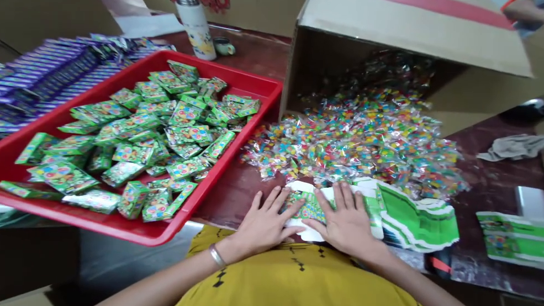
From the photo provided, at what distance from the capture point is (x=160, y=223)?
1.032 ft

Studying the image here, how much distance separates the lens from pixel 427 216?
306 millimetres

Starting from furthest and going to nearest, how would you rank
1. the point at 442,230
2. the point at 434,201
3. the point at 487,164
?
the point at 487,164 > the point at 434,201 > the point at 442,230

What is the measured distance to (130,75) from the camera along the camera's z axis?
42.5 centimetres

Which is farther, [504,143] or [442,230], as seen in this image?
[504,143]

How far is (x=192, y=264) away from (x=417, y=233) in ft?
1.327

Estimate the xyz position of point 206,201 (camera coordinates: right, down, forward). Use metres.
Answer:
(-0.128, 0.128, 0.351)

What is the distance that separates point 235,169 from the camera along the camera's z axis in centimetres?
38.8

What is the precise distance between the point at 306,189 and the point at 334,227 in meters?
0.118

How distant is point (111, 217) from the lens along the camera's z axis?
31.5 cm

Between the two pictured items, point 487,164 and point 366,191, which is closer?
point 366,191

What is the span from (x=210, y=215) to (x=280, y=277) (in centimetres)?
19.9

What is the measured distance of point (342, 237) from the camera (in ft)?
0.879

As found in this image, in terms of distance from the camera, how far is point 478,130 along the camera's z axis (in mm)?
463

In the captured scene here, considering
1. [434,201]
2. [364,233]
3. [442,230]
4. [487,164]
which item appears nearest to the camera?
[364,233]

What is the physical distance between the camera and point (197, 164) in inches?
13.92

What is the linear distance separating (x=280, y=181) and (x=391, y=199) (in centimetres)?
23.8

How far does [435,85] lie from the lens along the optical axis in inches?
14.32

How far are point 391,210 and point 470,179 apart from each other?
0.959ft

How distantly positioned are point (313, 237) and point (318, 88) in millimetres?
517

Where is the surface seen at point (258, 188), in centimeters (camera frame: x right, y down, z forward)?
(-2.7, 10.2, 37.2)

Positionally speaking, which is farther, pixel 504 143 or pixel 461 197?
pixel 504 143

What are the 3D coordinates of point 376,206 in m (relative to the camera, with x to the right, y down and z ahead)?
(0.212, 0.144, 0.317)
